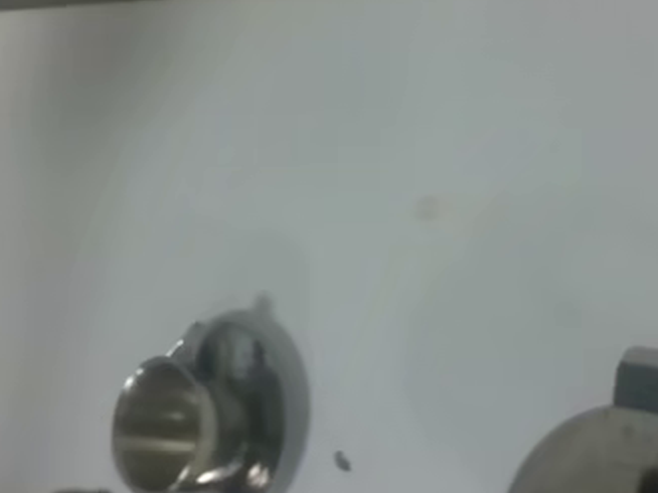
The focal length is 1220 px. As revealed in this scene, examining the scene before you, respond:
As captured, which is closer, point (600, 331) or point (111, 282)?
point (600, 331)

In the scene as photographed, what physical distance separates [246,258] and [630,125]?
19.3 cm

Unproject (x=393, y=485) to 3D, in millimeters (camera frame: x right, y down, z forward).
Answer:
(24, 91, 465)

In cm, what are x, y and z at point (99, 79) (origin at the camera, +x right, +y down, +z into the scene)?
(-12.3, -8.9, 65.5)

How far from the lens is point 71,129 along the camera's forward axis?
2.179ft

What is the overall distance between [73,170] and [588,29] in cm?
31.6

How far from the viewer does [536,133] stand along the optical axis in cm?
44.9

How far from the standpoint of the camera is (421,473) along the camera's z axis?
1.497ft

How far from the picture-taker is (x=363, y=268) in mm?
496

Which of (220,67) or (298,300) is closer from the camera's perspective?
(298,300)

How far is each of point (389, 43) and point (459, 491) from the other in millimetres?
187

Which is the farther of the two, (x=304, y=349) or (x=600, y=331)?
(x=304, y=349)

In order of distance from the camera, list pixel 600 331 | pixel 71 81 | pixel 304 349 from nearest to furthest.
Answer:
pixel 600 331 → pixel 304 349 → pixel 71 81

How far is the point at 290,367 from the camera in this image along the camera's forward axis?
0.51m

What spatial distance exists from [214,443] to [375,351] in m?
0.08

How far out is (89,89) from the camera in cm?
65.9

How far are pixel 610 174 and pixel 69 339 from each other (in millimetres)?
317

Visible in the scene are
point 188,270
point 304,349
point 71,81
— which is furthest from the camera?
point 71,81

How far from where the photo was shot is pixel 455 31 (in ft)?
1.59

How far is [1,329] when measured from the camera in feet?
2.22

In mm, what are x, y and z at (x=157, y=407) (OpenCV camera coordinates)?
(-72, 68, 518)

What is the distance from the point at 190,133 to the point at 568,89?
0.21m

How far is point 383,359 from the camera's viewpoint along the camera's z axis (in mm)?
480
